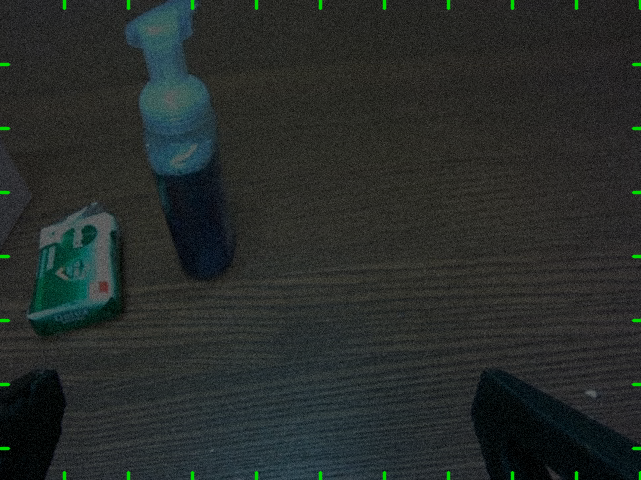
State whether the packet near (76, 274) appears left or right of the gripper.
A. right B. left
B
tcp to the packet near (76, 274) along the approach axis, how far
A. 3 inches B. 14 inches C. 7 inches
C
